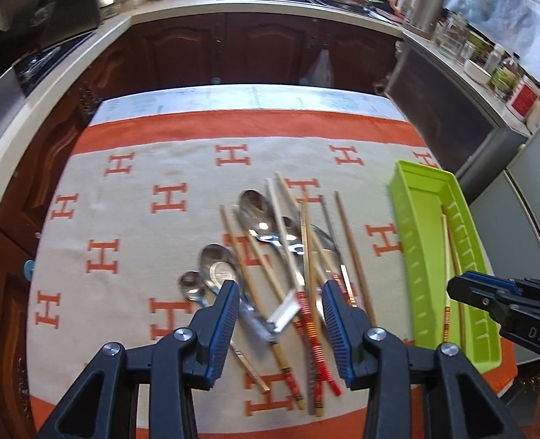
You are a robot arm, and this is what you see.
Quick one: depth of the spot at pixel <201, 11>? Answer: 62.8 centimeters.
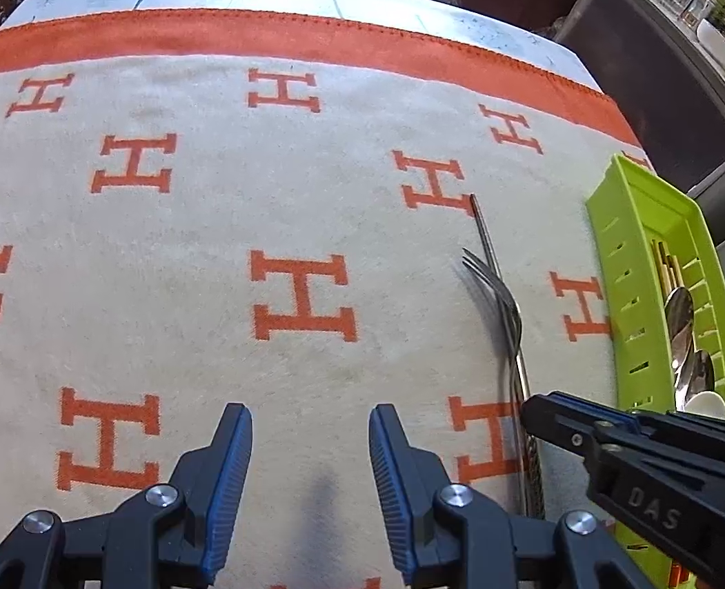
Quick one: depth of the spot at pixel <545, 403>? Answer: 17.8 centimeters.
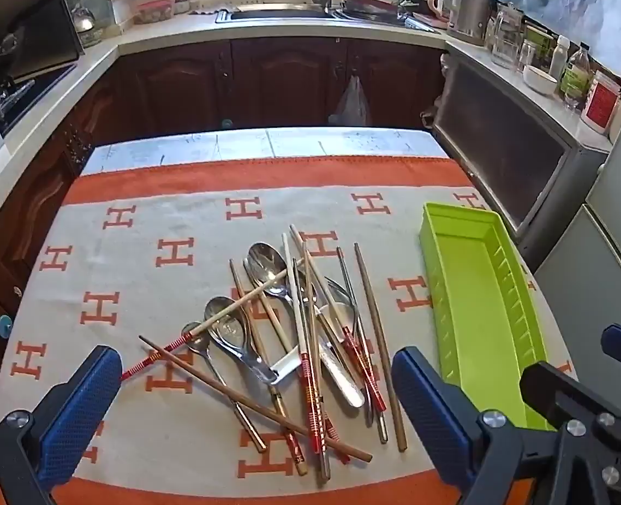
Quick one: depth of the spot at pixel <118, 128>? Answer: 82.8 centimeters.
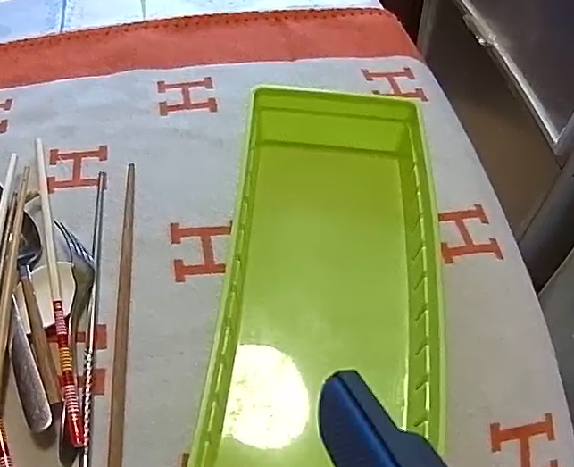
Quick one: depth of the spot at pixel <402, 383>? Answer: 30.0 centimeters.
